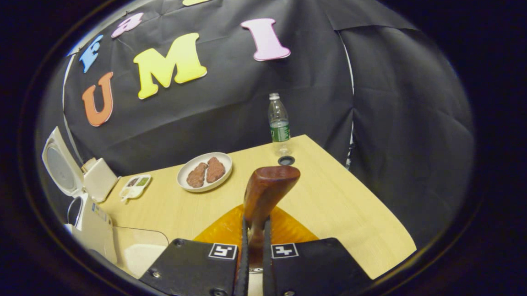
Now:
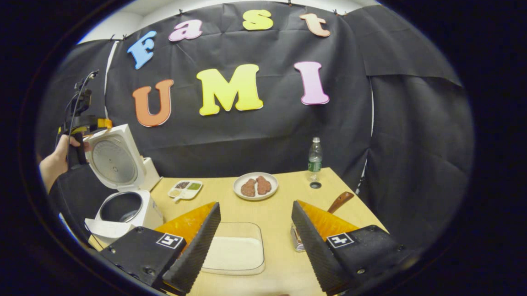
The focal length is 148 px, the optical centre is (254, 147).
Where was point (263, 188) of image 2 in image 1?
[213, 173]
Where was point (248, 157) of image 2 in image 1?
[201, 137]
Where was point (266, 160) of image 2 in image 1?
[224, 136]
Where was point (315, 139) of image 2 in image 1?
[272, 96]
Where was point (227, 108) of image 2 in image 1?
[166, 84]
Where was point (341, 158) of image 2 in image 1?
[321, 123]
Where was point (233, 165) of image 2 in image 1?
[186, 149]
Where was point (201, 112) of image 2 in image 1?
[140, 96]
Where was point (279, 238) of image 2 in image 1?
hidden
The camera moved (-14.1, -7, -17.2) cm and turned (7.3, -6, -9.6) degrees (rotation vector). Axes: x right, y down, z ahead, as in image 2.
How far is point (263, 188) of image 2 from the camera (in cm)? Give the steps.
In image 1: (213, 173)
Lens distortion: too large to triangulate
Depth by eye ~ 63.0 cm
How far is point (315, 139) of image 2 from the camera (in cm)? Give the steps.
In image 1: (272, 96)
Lens distortion: too large to triangulate
Depth by eye ~ 61.4 cm
